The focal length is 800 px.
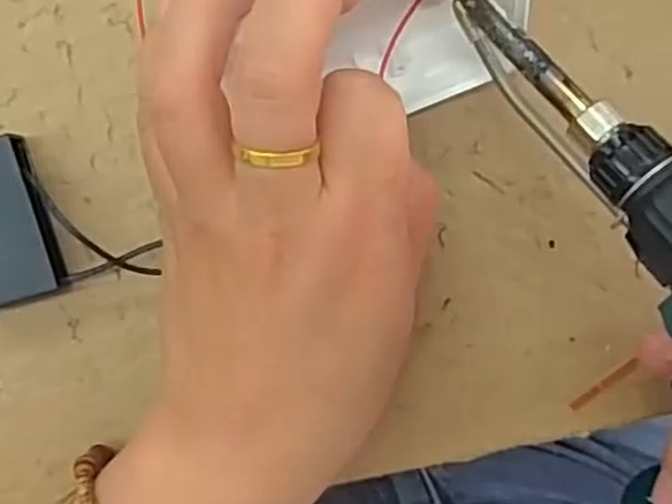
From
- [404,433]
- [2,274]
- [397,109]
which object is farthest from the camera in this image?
[404,433]

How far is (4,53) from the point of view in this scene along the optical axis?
240 millimetres

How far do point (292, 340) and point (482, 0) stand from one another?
4.05 inches

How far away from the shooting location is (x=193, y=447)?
21.2cm

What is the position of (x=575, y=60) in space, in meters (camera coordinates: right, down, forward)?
(0.076, -0.061, 0.254)

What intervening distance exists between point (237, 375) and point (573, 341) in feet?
0.40

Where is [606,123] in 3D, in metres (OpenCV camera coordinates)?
(0.066, -0.031, 0.195)

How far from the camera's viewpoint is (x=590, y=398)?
266mm

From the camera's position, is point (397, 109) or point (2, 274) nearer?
point (397, 109)

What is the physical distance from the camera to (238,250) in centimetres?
18.6

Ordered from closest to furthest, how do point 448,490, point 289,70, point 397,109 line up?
point 289,70
point 397,109
point 448,490

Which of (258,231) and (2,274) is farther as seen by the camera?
(2,274)

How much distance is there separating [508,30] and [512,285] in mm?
87

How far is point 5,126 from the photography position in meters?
0.24

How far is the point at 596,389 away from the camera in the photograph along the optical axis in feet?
0.87

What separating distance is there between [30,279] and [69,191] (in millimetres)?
30

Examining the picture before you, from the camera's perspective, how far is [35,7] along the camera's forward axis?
239 mm

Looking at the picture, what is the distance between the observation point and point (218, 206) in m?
0.18

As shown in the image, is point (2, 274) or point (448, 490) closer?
point (2, 274)

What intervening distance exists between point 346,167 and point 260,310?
0.130 ft

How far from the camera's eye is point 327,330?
0.19 m

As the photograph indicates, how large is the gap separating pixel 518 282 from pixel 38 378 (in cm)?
15.6

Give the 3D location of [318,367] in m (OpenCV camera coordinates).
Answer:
(-0.004, 0.029, 0.196)
